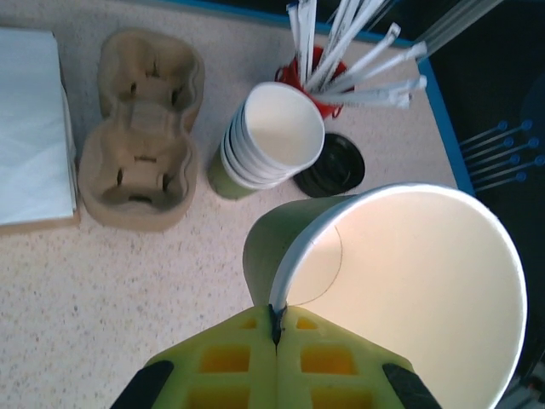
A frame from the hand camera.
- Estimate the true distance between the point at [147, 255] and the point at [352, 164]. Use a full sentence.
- The point at [147, 255] and the point at [352, 164] sit about 310 millimeters from each other.
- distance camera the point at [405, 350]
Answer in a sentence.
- The distance between the camera and the point at [405, 350] comes out to 141 millimeters.
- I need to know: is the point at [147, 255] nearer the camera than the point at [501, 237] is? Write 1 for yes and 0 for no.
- 0
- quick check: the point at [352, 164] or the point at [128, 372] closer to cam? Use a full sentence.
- Between the point at [352, 164] and the point at [128, 372], the one more in the foreground is the point at [128, 372].
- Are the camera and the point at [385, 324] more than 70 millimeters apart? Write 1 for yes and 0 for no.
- 1
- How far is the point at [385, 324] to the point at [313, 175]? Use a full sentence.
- The actual distance between the point at [385, 324] and the point at [313, 175] is close to 331 millimeters.
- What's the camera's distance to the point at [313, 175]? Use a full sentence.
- The picture puts the point at [313, 175] at a depth of 471 millimeters.
